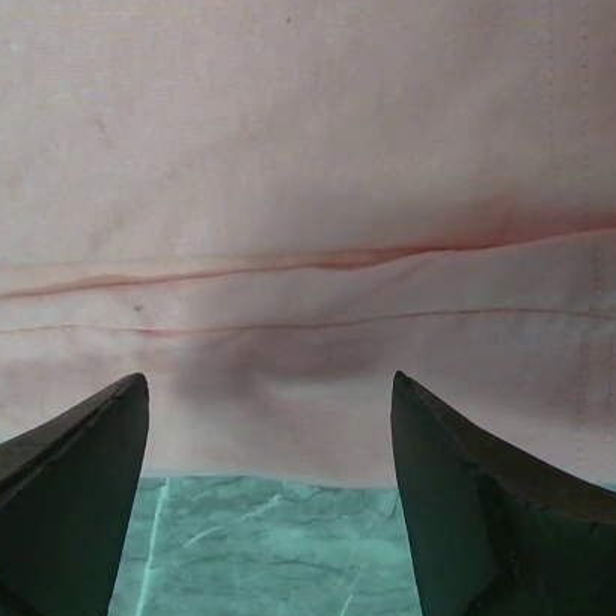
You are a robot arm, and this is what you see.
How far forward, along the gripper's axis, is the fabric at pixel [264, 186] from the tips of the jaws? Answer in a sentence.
The fingertips would draw even with the fabric at pixel [264, 186] after a forward move of 0.045 metres.

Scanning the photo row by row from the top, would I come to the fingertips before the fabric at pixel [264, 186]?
No.

